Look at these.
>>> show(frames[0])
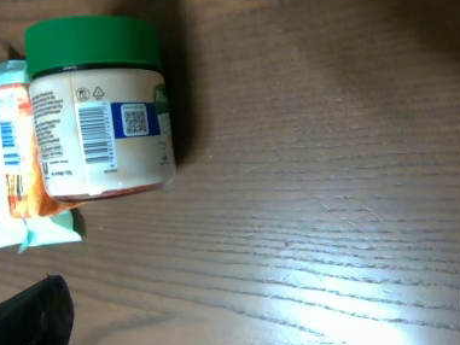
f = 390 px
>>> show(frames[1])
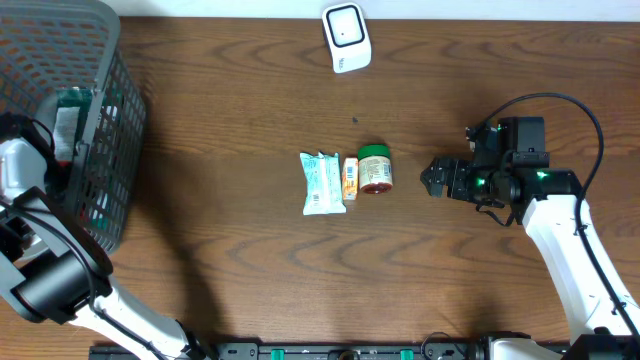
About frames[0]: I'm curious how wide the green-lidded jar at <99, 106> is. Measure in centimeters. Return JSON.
{"estimate_cm": 6.3}
